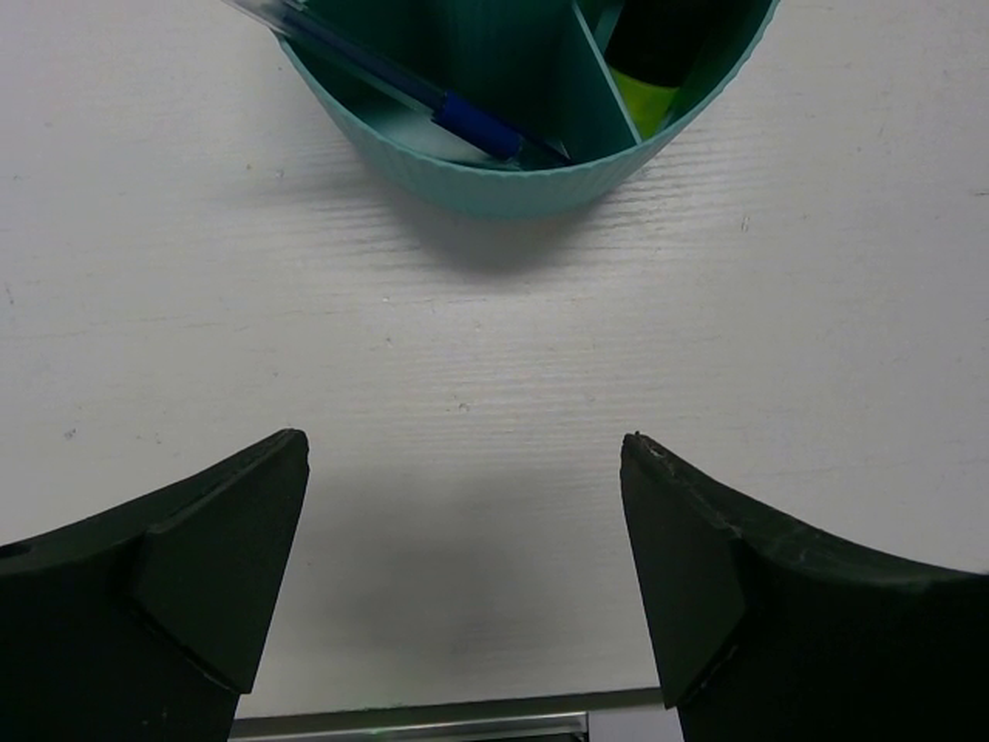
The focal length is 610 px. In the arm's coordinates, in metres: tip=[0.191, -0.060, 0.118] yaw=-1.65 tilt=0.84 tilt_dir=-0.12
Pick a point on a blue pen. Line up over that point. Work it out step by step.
Blue pen: at (479, 127)
Where the gripper would land: (460, 404)
Offset right in the image ≈ 0.006 m
Offset up in the image ≈ 0.093 m
Image right, in the arm's axes = (cos(yaw), sin(yaw)) = (cos(-1.65), sin(-1.65)) = (-0.079, -0.997)
Image up, in the arm's axes = (-sin(yaw), cos(yaw)) = (0.997, -0.079)
Move = offset right × image right + offset up × image up = 0.006 × (-0.079, -0.997) + 0.093 × (0.997, -0.079) = (0.092, -0.013) m
Goal = tip + move = (0.191, -0.060) + (0.092, -0.013) = (0.283, -0.073) m
Length of the move = √(0.092² + (-0.013)²) = 0.093 m
Lined up to begin with (within 0.02 m)? 0.093 ≥ 0.02, so no
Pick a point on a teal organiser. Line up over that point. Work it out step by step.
Teal organiser: at (523, 57)
Where the gripper would land: (460, 404)
Offset right in the image ≈ 0.018 m
Offset up in the image ≈ 0.111 m
Image right, in the arm's axes = (cos(yaw), sin(yaw)) = (cos(-1.65), sin(-1.65)) = (-0.079, -0.997)
Image up, in the arm's axes = (-sin(yaw), cos(yaw)) = (0.997, -0.079)
Move = offset right × image right + offset up × image up = 0.018 × (-0.079, -0.997) + 0.111 × (0.997, -0.079) = (0.109, -0.027) m
Goal = tip + move = (0.191, -0.060) + (0.109, -0.027) = (0.300, -0.087) m
Length of the move = √(0.109² + (-0.027)²) = 0.112 m
Lined up to begin with (within 0.02 m)? 0.112 ≥ 0.02, so no
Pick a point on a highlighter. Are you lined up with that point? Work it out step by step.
Highlighter: at (660, 34)
Where the gripper would land: (460, 404)
Offset right in the image ≈ 0.061 m
Offset up in the image ≈ 0.120 m
Image right, in the arm's axes = (cos(yaw), sin(yaw)) = (cos(-1.65), sin(-1.65)) = (-0.079, -0.997)
Image up, in the arm's axes = (-sin(yaw), cos(yaw)) = (0.997, -0.079)
Move = offset right × image right + offset up × image up = 0.061 × (-0.079, -0.997) + 0.120 × (0.997, -0.079) = (0.115, -0.070) m
Goal = tip + move = (0.191, -0.060) + (0.115, -0.070) = (0.306, -0.130) m
Length of the move = √(0.115² + (-0.070)²) = 0.135 m
Lined up (within 0.02 m)? 0.135 ≥ 0.02, so no
